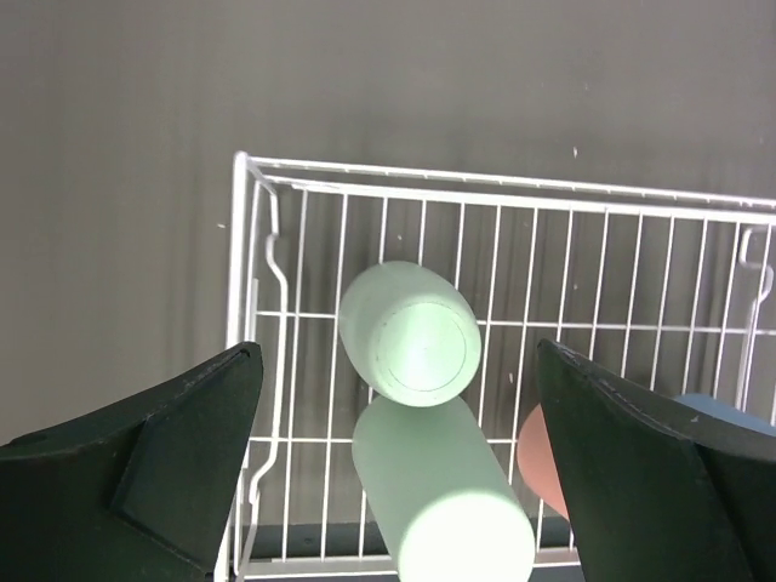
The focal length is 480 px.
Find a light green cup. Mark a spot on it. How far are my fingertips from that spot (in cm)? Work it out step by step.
Where the fingertips would meet: pixel (397, 352), depth ≈ 14.9 cm
Light green cup: pixel (408, 327), depth ≈ 21.0 cm
Forward = object depth − fingertip depth = 21.0 − 14.9 = 6.1 cm
Right of the fingertips ≈ 0.5 cm
Down from the fingertips ≈ -0.3 cm
Total distance = √(forward² + right² + down²) = √(6.1² + 0.5² + (-0.3)²) = 6.1 cm
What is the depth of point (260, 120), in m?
0.339
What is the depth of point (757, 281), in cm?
40.4
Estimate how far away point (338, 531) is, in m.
0.368
